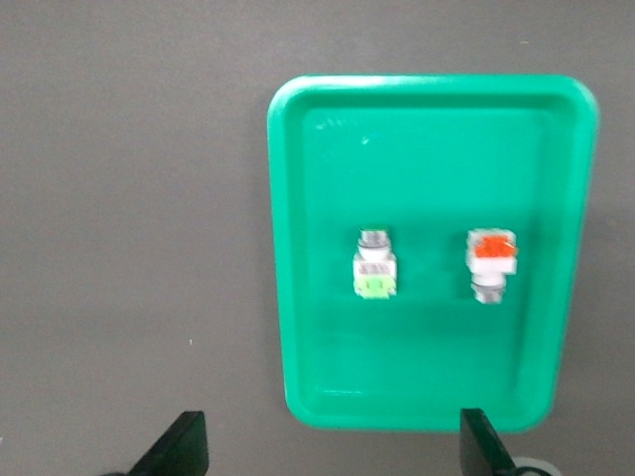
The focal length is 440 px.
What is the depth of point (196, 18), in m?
0.352
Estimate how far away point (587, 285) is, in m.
0.413
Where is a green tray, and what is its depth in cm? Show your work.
Pixel: (432, 157)
Endpoints: (433, 75), (433, 429)
Size in pixels = 429 − 75 = 354 px
Physical size ≈ 32.8 cm
Distance from the camera = focal length × physical size / size in pixels = 440 × 32.8 / 354 = 40.8 cm
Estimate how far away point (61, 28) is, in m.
0.358
